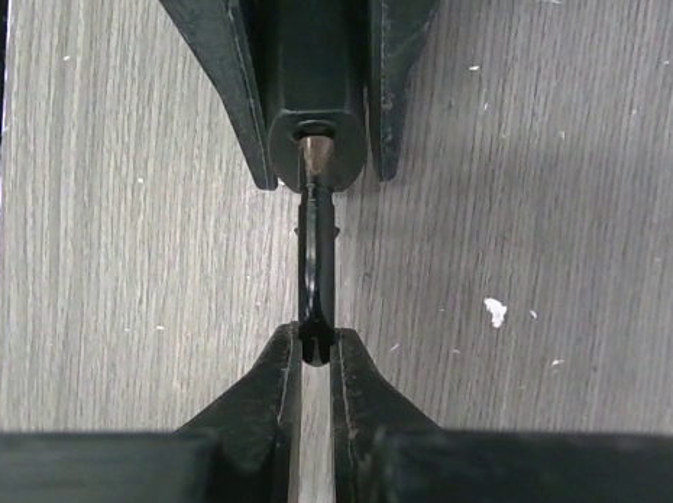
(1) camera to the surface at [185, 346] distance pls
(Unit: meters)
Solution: 0.212 m.
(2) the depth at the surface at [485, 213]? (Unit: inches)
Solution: 7.7 in.
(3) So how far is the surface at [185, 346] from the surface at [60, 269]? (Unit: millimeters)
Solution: 58 mm.
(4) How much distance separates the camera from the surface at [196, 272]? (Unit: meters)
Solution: 0.209 m.
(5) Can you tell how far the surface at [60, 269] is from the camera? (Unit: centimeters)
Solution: 21.6 cm.
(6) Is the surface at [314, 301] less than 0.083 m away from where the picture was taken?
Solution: No.
